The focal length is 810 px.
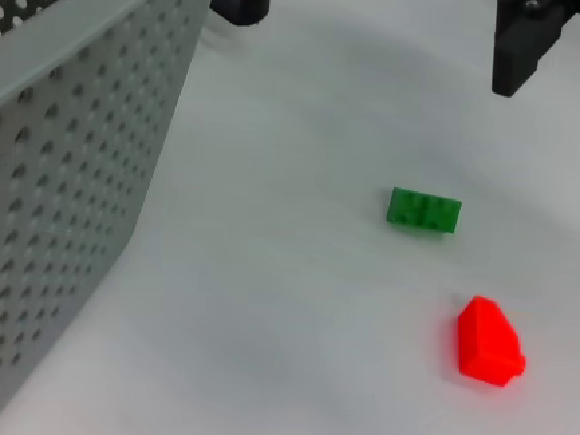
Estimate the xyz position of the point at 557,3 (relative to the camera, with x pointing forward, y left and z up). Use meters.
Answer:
(0.269, -0.085, 0.069)

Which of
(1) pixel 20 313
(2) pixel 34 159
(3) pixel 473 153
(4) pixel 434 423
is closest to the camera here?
(2) pixel 34 159

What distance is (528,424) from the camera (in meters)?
0.331

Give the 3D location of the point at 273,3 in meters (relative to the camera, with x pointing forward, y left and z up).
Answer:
(0.495, 0.010, 0.130)

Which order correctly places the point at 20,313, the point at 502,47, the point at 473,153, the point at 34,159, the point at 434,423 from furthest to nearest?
the point at 473,153, the point at 434,423, the point at 502,47, the point at 20,313, the point at 34,159

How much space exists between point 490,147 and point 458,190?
0.052 meters

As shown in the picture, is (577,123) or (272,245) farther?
(577,123)

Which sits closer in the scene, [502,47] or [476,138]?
[502,47]

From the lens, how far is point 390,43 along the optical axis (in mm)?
505

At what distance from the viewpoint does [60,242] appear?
21.7 cm

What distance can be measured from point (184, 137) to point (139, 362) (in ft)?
0.422

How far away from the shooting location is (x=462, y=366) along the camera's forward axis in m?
0.338

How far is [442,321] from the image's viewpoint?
0.355 m

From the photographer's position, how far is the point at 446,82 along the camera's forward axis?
1.623 feet

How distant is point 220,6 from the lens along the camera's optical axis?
16.69 inches

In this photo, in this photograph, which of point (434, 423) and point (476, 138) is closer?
point (434, 423)

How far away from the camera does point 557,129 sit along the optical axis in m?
0.499

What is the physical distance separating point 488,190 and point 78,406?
9.81 inches

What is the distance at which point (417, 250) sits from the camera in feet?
1.250

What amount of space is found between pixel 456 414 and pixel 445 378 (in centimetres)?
1.6

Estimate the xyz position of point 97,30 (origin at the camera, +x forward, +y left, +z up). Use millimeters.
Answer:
(149, 36, 35)

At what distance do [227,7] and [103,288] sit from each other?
0.600ft

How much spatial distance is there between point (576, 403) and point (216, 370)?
0.506ft
